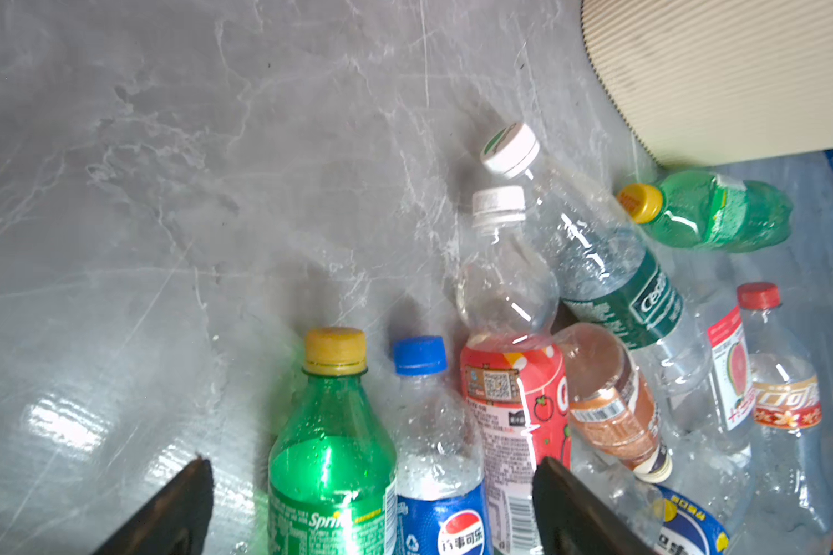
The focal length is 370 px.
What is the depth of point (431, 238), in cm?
24.7
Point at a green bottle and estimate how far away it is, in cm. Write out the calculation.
Position in the image: (331, 460)
Endpoints: (268, 467), (396, 467)
Apparent span = 396 - 268 = 128 px
Actual span: about 5.8 cm
Distance from the camera = focal length * actual span / apparent span = 370 * 5.8 / 128 = 16.8 cm
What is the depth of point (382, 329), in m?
0.232
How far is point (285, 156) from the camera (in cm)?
20.6
